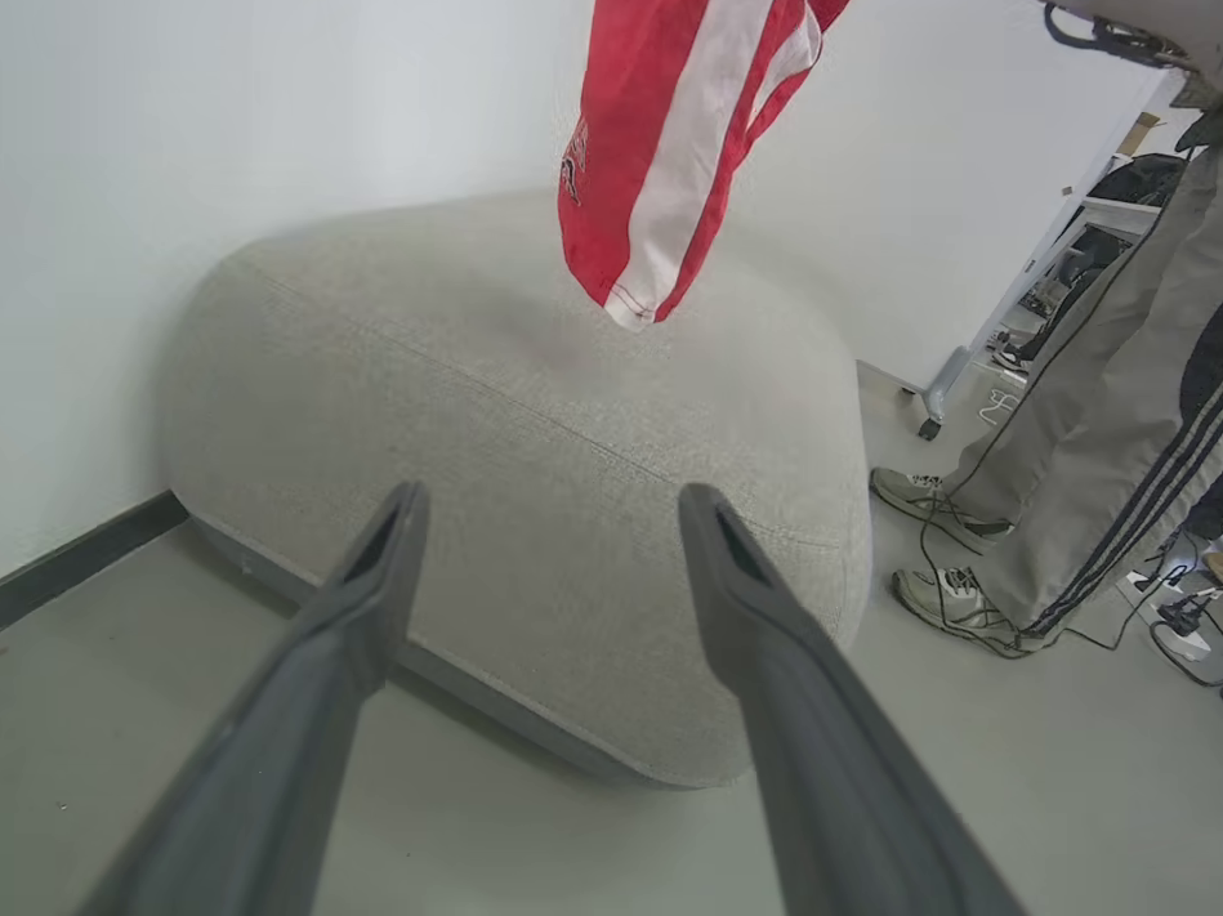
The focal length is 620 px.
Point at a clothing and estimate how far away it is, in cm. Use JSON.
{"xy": [701, 50], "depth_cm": 29.4}
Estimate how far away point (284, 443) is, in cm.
45.1
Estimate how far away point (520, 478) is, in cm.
41.3
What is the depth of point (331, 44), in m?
0.52
